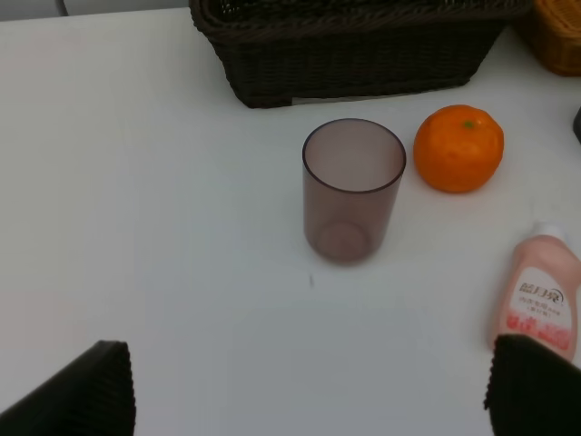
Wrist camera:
What are the camera-frame x, y, z coordinates of the mauve cup, in cm? The axes are x right, y down, z forward.
Answer: (4.8, -4.0, 40.2)
x, y, z in cm of the pink bottle relative to the camera (x right, y down, z forward)?
Answer: (17.3, 6.5, 38.7)
